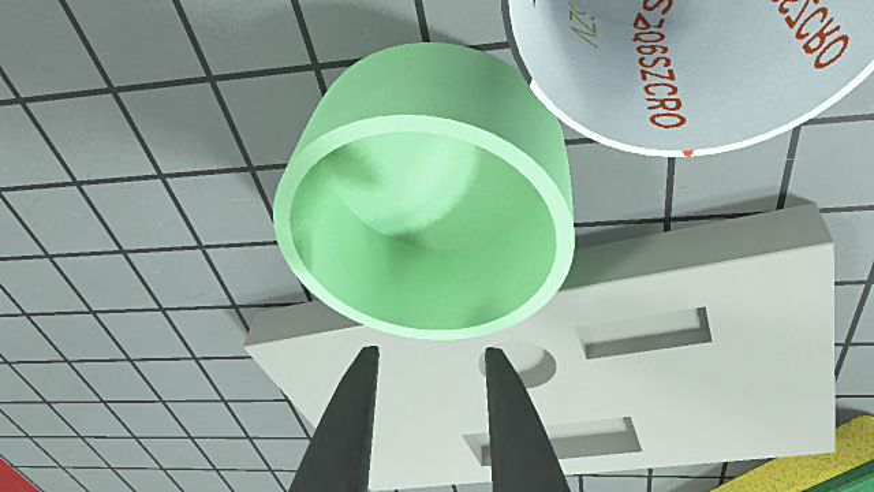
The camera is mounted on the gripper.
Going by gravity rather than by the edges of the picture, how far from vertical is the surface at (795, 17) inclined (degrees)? 1
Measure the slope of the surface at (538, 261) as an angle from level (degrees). 89
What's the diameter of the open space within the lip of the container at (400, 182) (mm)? 66
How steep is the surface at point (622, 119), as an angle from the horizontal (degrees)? 89
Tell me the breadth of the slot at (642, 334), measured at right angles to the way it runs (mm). 17
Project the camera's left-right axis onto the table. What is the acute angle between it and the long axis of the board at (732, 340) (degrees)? 22
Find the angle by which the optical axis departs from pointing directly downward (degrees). 44
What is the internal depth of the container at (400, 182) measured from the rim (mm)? 32
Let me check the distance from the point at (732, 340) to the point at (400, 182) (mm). 112
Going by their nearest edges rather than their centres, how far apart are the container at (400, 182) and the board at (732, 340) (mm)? 7
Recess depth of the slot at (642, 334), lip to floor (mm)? 5
